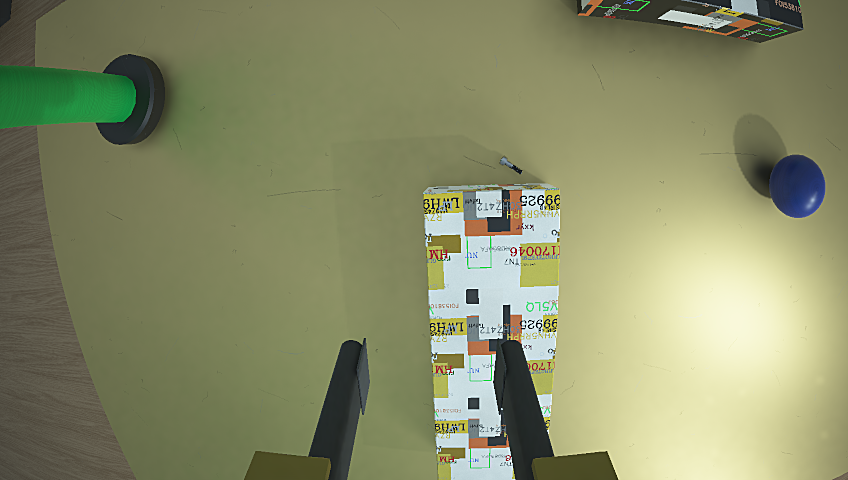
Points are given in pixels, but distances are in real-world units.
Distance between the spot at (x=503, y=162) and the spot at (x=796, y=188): 25.6 cm
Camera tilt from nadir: 13°
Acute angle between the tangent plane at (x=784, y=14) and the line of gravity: 90°
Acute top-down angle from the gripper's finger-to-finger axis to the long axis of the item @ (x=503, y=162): 33°
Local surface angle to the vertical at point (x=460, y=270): 90°
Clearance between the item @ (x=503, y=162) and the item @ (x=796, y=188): 23.0 cm
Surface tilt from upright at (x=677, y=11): 0°
